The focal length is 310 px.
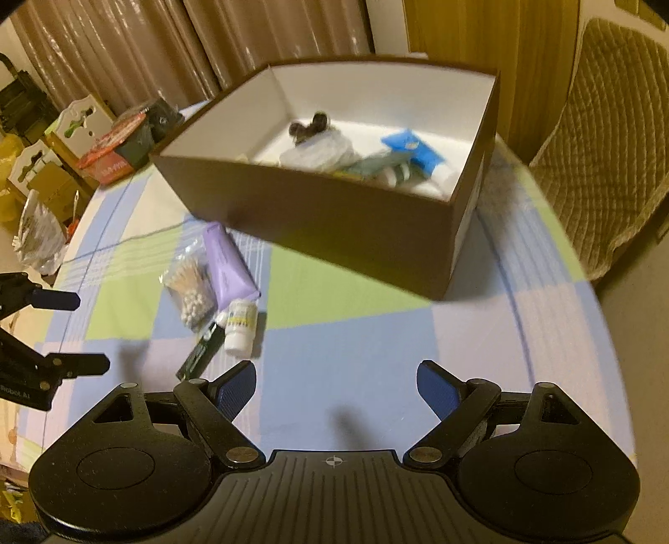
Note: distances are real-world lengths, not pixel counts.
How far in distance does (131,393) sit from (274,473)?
2.10 inches

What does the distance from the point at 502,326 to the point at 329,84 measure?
38.2cm

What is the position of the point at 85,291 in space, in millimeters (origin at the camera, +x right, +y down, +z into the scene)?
(-394, 1, 382)

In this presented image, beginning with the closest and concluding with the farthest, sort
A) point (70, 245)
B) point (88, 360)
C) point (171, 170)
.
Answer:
point (88, 360) < point (171, 170) < point (70, 245)

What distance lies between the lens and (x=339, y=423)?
0.223 meters

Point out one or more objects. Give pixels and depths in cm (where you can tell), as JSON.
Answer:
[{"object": "quilted chair", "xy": [606, 138]}, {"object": "green pack", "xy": [376, 165], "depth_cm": 31.5}, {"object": "blue tube", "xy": [412, 149]}, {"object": "clear case", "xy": [322, 152]}, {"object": "red-lidded tub", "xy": [114, 152], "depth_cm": 45.7}]

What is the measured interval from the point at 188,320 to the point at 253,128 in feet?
1.008

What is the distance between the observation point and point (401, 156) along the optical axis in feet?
1.032

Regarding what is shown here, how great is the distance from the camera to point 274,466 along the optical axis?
54mm

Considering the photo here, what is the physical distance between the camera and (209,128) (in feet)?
1.167

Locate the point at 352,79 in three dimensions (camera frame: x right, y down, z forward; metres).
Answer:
(0.025, -0.283, 0.351)

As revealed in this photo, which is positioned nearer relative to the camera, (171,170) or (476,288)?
(476,288)

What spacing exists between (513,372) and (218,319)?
0.854 ft

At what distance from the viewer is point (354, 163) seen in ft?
1.184

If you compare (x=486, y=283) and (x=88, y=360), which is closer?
(x=88, y=360)

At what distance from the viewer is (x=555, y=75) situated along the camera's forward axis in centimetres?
55.6

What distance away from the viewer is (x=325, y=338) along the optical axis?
0.262 metres

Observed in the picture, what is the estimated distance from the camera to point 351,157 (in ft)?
1.197
